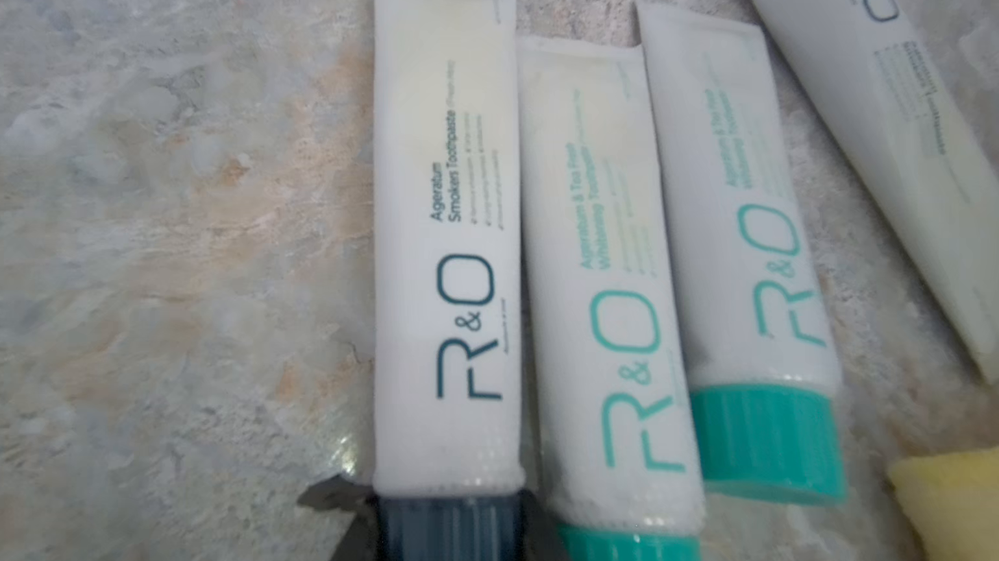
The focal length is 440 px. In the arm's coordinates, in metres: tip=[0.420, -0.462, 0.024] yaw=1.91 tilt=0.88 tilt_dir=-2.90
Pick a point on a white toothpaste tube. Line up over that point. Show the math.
White toothpaste tube: at (445, 241)
Going straight down, the gripper lands at: (455, 500)
Offset right in the picture ≈ -0.004 m
Offset up in the picture ≈ 0.050 m
Picture right, in the arm's axes = (cos(yaw), sin(yaw)) = (cos(1.91), sin(1.91)) = (-0.333, 0.943)
Picture up, in the arm's axes = (-sin(yaw), cos(yaw)) = (-0.943, -0.333)
Move = offset right × picture right + offset up × picture up = -0.004 × (-0.333, 0.943) + 0.050 × (-0.943, -0.333) = (-0.046, -0.020) m
New position = tip + move = (0.420, -0.462) + (-0.046, -0.020) = (0.374, -0.482) m
Distance to move = √((-0.046)² + (-0.020)²) = 0.050 m
Lined up before moving (within 0.02 m)? 0.050 ≥ 0.02, so no
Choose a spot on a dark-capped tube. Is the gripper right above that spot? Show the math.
Dark-capped tube: at (890, 134)
Going straight down, the gripper lands at: (455, 500)
Offset right in the picture ≈ 0.147 m
Offset up in the picture ≈ 0.100 m
Picture right, in the arm's axes = (cos(yaw), sin(yaw)) = (cos(1.91), sin(1.91)) = (-0.333, 0.943)
Picture up, in the arm's axes = (-sin(yaw), cos(yaw)) = (-0.943, -0.333)
Move = offset right × picture right + offset up × picture up = 0.147 × (-0.333, 0.943) + 0.100 × (-0.943, -0.333) = (-0.143, 0.105) m
New position = tip + move = (0.420, -0.462) + (-0.143, 0.105) = (0.277, -0.357) m
Distance to move = √((-0.143)² + 0.105²) = 0.177 m
Lined up (within 0.02 m)? 0.177 ≥ 0.02, so no
